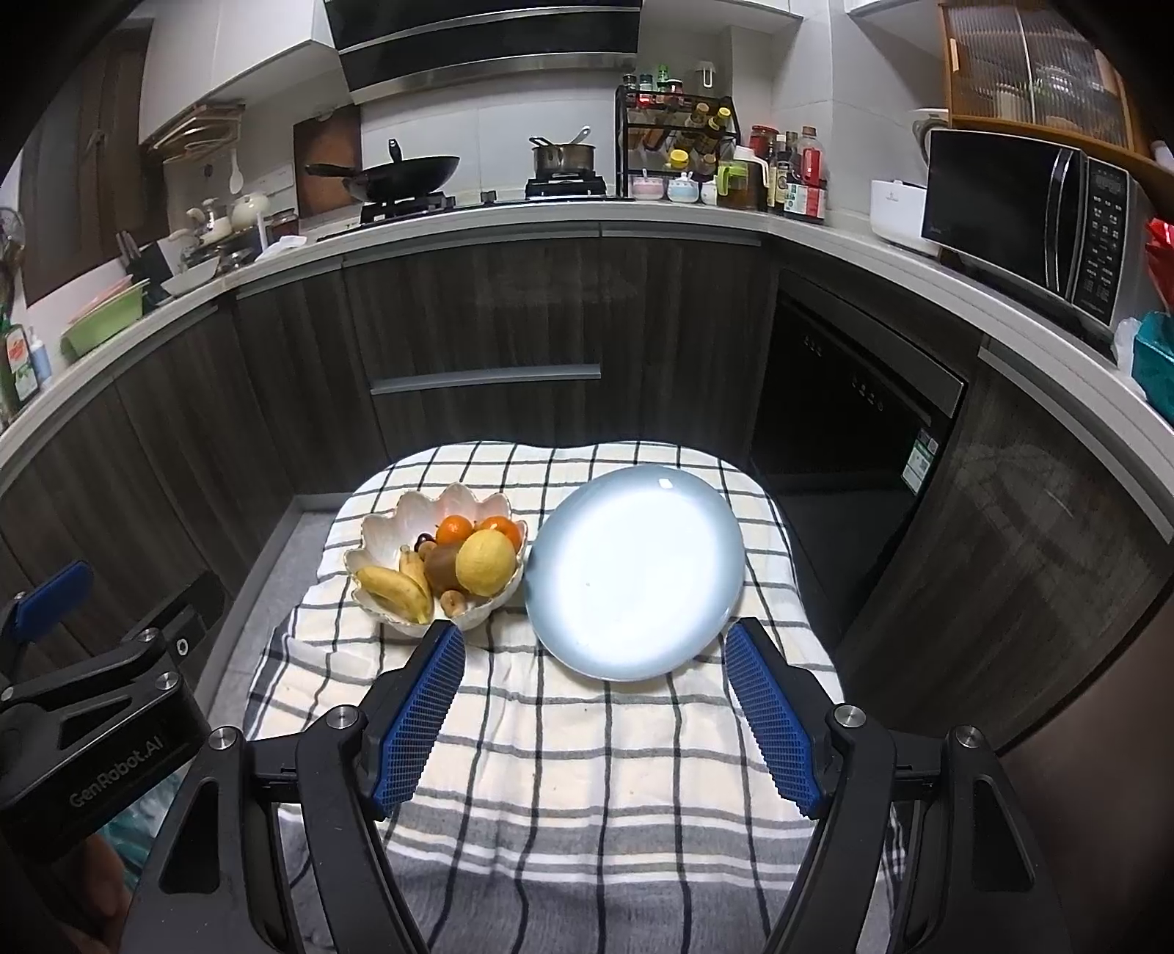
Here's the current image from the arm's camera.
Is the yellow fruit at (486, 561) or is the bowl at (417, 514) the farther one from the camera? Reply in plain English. Of the yellow fruit at (486, 561) and the bowl at (417, 514), the more distant from the viewpoint is the bowl.
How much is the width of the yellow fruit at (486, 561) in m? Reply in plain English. The yellow fruit at (486, 561) is roughly 0.053 m across.
